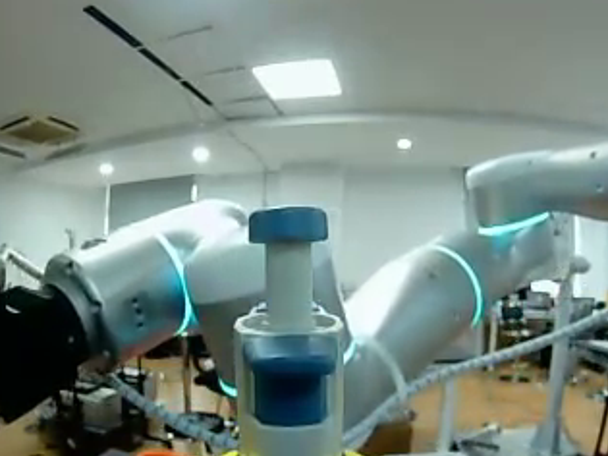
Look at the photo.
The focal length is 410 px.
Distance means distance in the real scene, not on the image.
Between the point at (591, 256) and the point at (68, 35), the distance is 6.19 m.
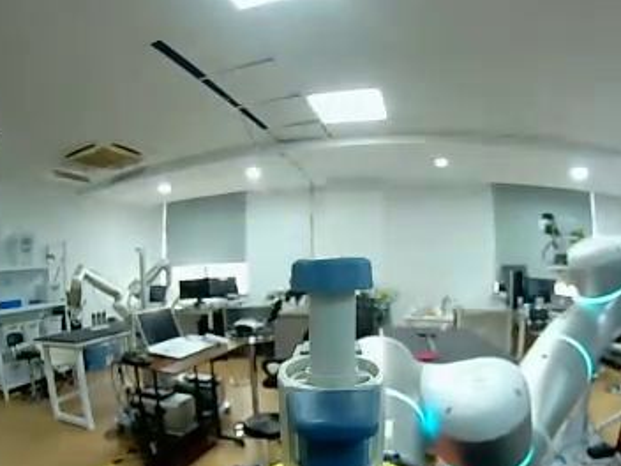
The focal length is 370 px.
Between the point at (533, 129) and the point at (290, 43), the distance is 2.48 m.
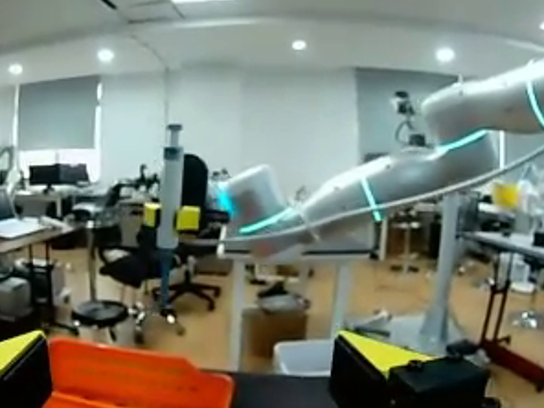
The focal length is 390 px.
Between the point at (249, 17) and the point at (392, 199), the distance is 3.37 m.
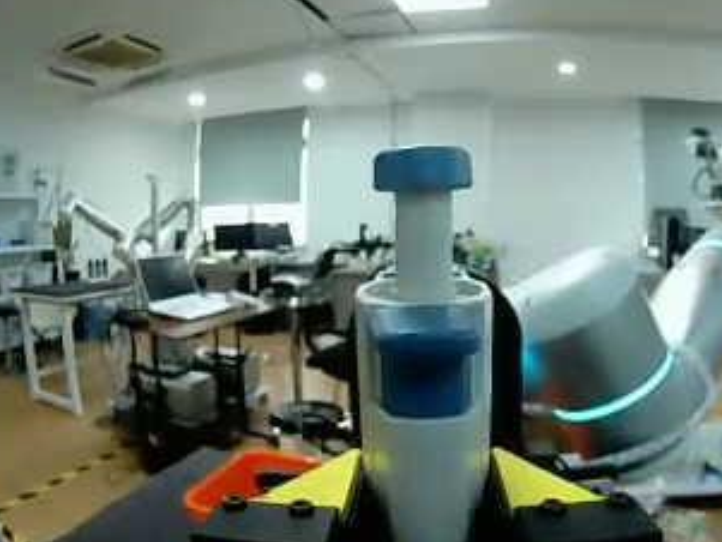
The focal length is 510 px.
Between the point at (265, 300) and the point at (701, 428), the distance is 2.30 m.
